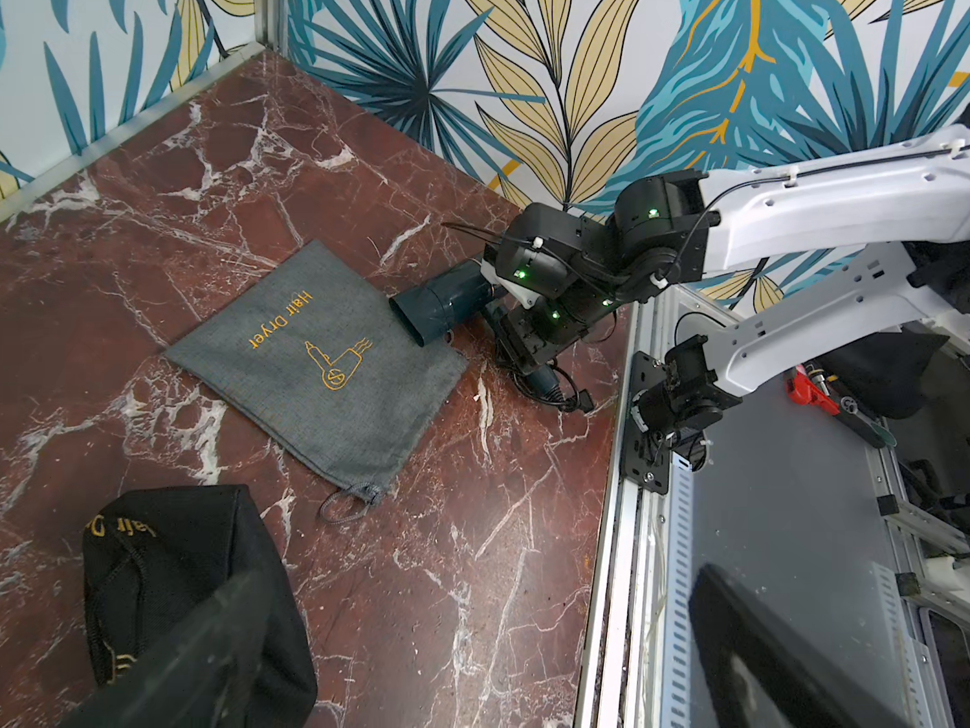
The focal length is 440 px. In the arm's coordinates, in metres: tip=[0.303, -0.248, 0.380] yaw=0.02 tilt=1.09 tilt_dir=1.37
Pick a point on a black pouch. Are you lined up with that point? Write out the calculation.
Black pouch: pixel (180, 568)
Going straight down, the gripper lands at: (321, 629)
Gap right in the picture: about -0.105 m
Gap up in the picture: about 0.030 m
Picture right, in the arm's axes = (cos(yaw), sin(yaw)) = (cos(0.02), sin(0.02)) = (1.000, 0.020)
Picture up, in the arm's axes = (-sin(yaw), cos(yaw)) = (-0.020, 1.000)
Move = gap right * picture right + gap up * picture up = -0.105 * (1.000, 0.020) + 0.030 * (-0.020, 1.000) = (-0.106, 0.028) m
Goal = tip + move = (0.303, -0.248) + (-0.106, 0.028) = (0.197, -0.220) m
Length of the move = sqrt((-0.106)^2 + 0.028^2) = 0.110 m
Lined up (within 0.02 m)? 0.110 >= 0.02, so no
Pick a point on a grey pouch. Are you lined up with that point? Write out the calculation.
Grey pouch: pixel (322, 367)
Going straight down, the gripper lands at: (321, 629)
Gap right in the picture: about -0.042 m
Gap up in the picture: about 0.232 m
Picture right, in the arm's axes = (cos(yaw), sin(yaw)) = (cos(0.02), sin(0.02)) = (1.000, 0.020)
Picture up, in the arm's axes = (-sin(yaw), cos(yaw)) = (-0.020, 1.000)
Move = gap right * picture right + gap up * picture up = -0.042 * (1.000, 0.020) + 0.232 * (-0.020, 1.000) = (-0.047, 0.231) m
Goal = tip + move = (0.303, -0.248) + (-0.047, 0.231) = (0.256, -0.017) m
Length of the move = sqrt((-0.047)^2 + 0.231^2) = 0.236 m
Lined up (within 0.02 m)? 0.236 >= 0.02, so no
